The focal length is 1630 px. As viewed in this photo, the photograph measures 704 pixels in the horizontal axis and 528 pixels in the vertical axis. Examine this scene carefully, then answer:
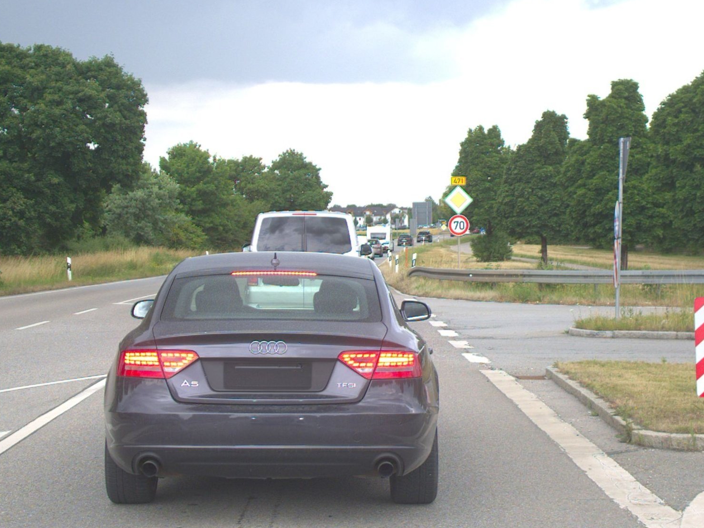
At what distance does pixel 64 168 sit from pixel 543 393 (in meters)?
56.6

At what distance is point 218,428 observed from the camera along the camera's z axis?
796cm

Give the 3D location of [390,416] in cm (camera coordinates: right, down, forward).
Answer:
(19, 75, 810)

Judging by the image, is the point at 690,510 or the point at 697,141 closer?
the point at 690,510

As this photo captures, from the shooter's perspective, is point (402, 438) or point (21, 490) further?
point (21, 490)

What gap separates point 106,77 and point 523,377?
5732 cm

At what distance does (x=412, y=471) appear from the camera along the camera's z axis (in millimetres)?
8068

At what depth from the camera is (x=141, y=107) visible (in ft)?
238

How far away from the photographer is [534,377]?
57.8ft

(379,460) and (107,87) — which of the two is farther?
(107,87)

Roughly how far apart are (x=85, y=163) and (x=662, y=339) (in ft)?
163

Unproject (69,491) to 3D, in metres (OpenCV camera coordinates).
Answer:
(-1.70, 1.36, 9.76)

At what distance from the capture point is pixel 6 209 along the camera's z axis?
68497mm

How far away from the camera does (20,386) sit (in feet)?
53.6

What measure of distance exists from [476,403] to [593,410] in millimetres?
1132

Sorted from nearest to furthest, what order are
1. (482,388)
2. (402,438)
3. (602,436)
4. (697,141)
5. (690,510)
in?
(402,438), (690,510), (602,436), (482,388), (697,141)

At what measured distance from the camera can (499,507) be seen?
9.12 m

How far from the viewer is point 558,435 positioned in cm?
1235

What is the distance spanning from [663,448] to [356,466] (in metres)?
4.09

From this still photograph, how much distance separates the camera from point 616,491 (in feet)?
31.9

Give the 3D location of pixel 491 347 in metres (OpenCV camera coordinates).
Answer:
(1.97, 1.16, 22.94)

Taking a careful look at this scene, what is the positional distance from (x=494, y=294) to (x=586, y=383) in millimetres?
24802

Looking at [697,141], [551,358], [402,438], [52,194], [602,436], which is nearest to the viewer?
[402,438]
